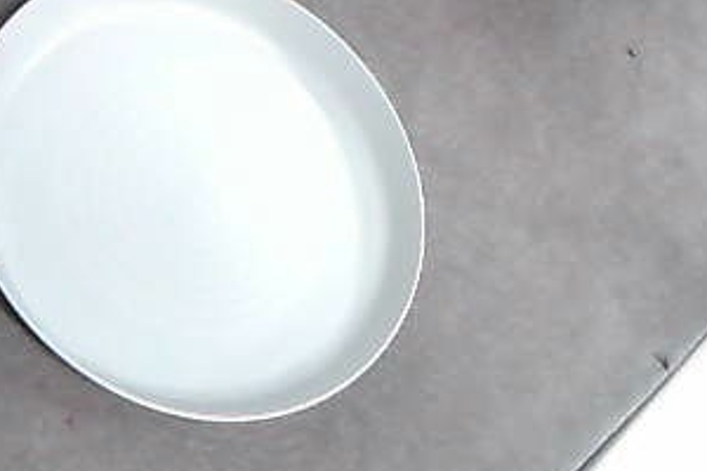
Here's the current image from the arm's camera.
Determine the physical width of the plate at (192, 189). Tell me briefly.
To fit around the plate at (192, 189), the fingers should spread 19 centimeters.
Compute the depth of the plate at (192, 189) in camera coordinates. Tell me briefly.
From the viewpoint of this photo, the plate at (192, 189) is 42 centimeters away.
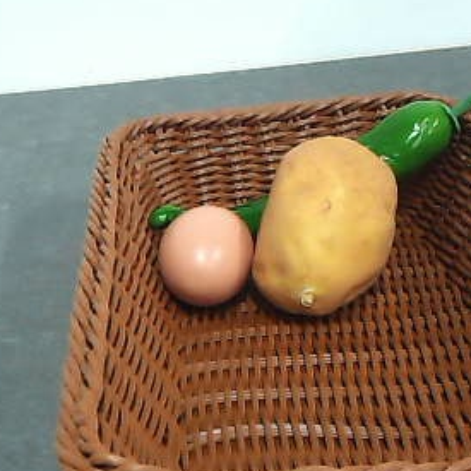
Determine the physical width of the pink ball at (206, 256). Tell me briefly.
To fit around the pink ball at (206, 256), the fingers should spread 4 centimeters.
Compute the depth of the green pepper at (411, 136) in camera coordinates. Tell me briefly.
From the viewpoint of this photo, the green pepper at (411, 136) is 39 centimeters away.
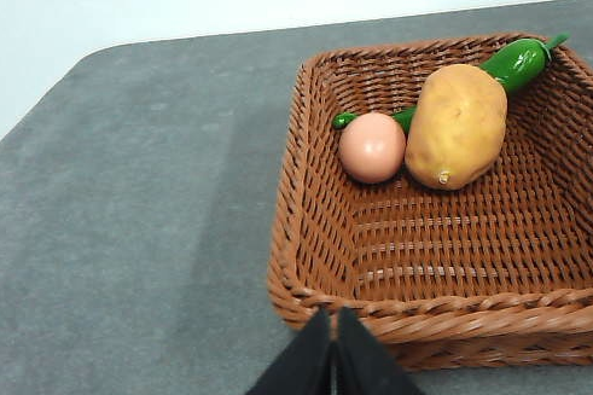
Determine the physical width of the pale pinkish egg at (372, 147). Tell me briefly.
To fit around the pale pinkish egg at (372, 147), the fingers should spread 4 centimeters.
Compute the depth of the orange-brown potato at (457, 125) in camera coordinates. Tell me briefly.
From the viewpoint of this photo, the orange-brown potato at (457, 125) is 31 centimeters away.
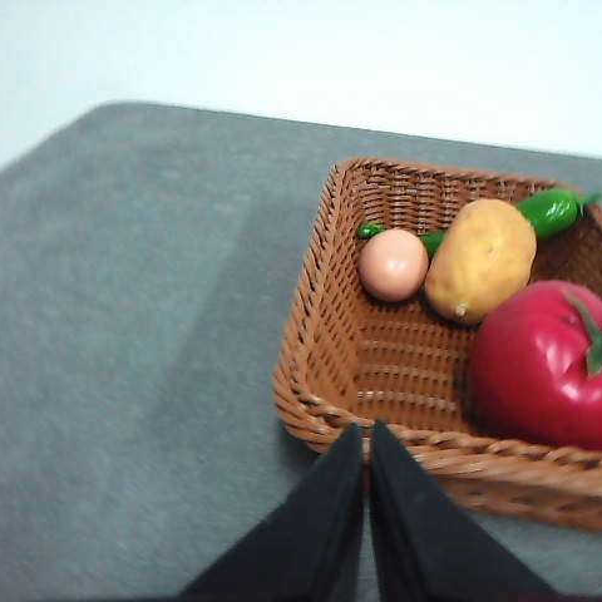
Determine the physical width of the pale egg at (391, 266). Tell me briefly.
To fit around the pale egg at (391, 266), the fingers should spread 4 centimeters.
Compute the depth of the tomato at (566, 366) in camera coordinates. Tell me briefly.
From the viewpoint of this photo, the tomato at (566, 366) is 23 centimeters away.
